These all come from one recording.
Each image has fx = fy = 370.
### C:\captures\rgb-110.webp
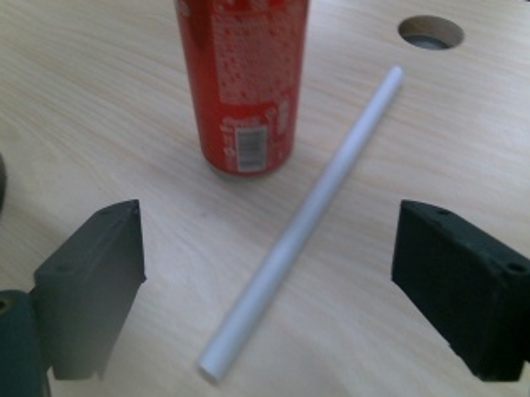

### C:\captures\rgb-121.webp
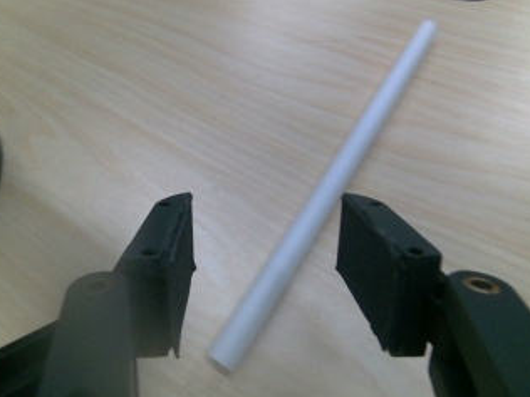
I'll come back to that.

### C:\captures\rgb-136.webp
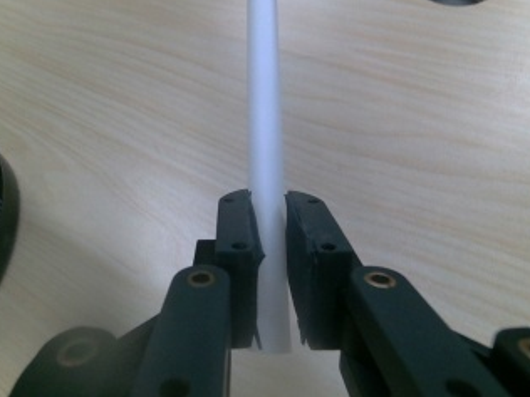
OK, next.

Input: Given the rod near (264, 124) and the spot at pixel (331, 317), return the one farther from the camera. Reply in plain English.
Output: Checking the rod near (264, 124) against the spot at pixel (331, 317), the farther from the camera turns out to be the rod near (264, 124).
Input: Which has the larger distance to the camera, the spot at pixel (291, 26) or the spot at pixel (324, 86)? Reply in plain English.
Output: Seen from the camera, of the spot at pixel (291, 26) and the spot at pixel (324, 86) the further one is the spot at pixel (291, 26).
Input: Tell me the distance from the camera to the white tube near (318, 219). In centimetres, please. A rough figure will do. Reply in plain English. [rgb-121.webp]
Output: In camera coordinates, the white tube near (318, 219) has a depth of 17 centimetres.
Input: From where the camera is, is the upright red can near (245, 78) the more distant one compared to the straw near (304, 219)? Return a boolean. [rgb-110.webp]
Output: False
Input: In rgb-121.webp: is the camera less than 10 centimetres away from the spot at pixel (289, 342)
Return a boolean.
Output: False
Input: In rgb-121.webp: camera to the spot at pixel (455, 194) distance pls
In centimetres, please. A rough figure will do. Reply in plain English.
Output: The distance between the lens and the spot at pixel (455, 194) is 18 centimetres.
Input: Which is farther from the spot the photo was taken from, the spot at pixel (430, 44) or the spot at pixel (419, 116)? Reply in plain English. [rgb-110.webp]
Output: Between the spot at pixel (419, 116) and the spot at pixel (430, 44), the one that lies farther from the camera is the spot at pixel (430, 44).
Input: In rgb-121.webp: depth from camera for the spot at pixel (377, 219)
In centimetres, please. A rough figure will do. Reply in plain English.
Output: The distance between the lens and the spot at pixel (377, 219) is 9 centimetres.
